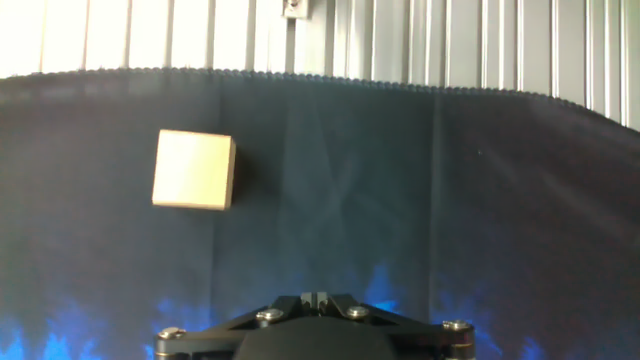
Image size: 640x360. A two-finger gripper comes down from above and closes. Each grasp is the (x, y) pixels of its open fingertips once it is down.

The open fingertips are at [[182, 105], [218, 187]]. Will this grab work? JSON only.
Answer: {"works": false, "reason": "finger_hits_object"}

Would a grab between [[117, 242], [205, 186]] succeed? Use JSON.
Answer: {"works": false, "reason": "finger_hits_object"}

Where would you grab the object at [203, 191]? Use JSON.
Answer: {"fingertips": [[152, 167], [244, 176]]}

